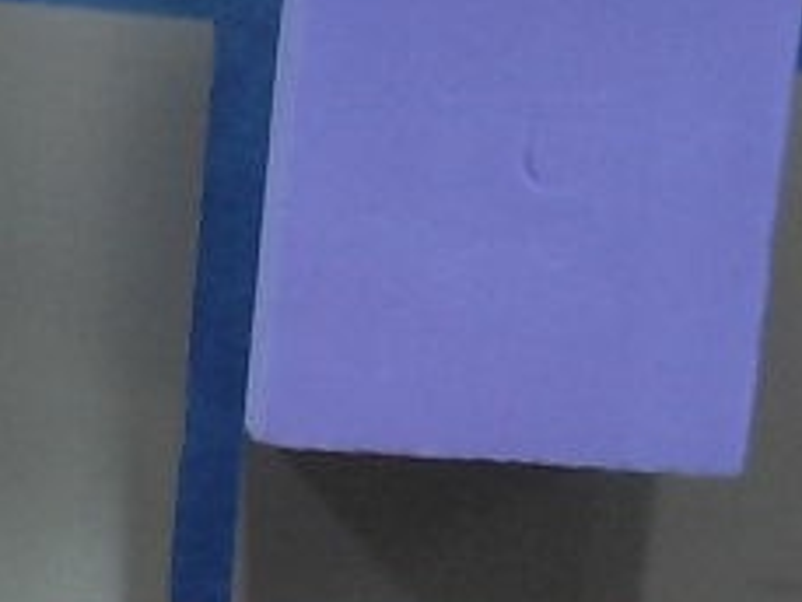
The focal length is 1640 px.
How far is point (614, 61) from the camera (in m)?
0.190
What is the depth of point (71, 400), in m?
0.256
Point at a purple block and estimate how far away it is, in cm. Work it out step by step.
Location: (530, 134)
Edge pixels: (267, 182), (773, 225)
Span in pixels = √((773 - 267)² + (225 - 182)²) = 508 px
Physical span ≈ 5.9 cm
Distance from the camera = focal length · physical span / span in pixels = 1640 · 5.9 / 508 = 19.0 cm
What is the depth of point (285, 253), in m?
0.192
